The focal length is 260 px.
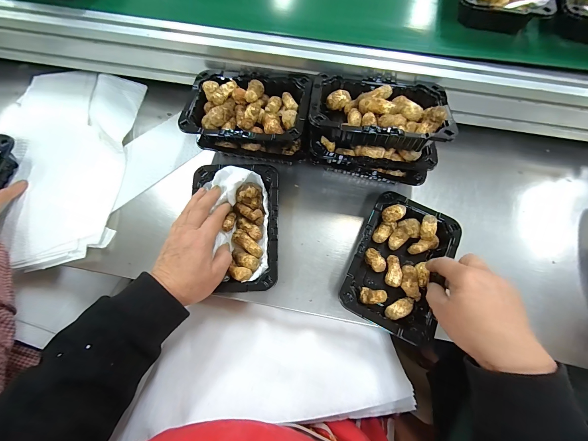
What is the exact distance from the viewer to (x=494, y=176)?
45.3 cm

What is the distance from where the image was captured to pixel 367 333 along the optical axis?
38.6 centimetres

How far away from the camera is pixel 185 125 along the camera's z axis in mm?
391

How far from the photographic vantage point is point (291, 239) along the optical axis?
397 millimetres

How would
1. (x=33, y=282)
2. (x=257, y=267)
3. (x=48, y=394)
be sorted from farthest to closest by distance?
(x=33, y=282)
(x=257, y=267)
(x=48, y=394)

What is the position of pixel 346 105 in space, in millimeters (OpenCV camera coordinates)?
(78, -173, 388)

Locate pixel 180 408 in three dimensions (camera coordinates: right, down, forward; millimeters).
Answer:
(-140, 232, 318)

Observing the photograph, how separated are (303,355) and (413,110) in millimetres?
368

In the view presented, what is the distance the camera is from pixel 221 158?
46.0 cm

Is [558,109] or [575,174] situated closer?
[558,109]

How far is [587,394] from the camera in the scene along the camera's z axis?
14.72 inches

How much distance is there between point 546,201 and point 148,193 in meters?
0.673

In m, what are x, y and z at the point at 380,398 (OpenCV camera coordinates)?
(0.114, 0.234, 0.339)

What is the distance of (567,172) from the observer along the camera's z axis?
473 millimetres

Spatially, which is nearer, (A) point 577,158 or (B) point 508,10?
(B) point 508,10

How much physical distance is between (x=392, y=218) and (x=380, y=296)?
0.112 metres

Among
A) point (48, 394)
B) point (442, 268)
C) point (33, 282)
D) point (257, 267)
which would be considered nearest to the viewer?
point (48, 394)

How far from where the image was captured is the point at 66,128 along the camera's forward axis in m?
0.453

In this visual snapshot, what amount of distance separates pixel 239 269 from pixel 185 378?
157 millimetres

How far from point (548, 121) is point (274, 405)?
0.611 m

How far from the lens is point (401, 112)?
349mm

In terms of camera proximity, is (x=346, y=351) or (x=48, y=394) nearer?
(x=48, y=394)

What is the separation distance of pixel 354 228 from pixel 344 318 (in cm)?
13.5
